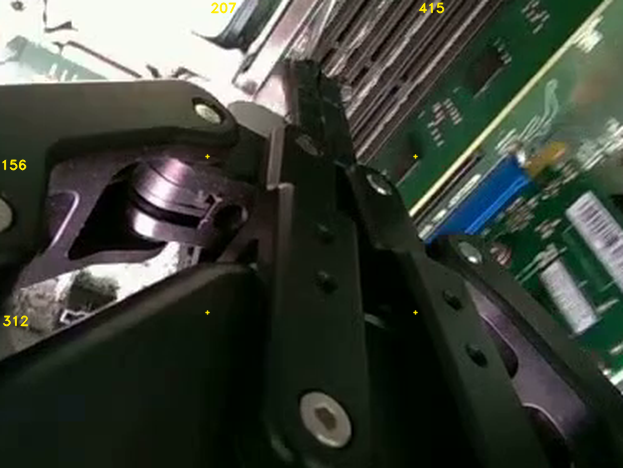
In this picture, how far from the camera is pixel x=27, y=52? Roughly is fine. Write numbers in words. six inches
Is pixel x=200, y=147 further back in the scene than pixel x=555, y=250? no
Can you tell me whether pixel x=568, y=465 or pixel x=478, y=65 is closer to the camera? pixel x=568, y=465
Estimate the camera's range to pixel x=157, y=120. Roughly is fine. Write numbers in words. four inches
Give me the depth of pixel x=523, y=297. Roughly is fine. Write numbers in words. five inches
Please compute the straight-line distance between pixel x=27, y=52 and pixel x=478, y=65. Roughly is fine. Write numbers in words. four inches
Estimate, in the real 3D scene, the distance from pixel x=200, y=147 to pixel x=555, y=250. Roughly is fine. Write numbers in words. four inches
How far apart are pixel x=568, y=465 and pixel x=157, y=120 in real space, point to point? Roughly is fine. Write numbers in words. three inches
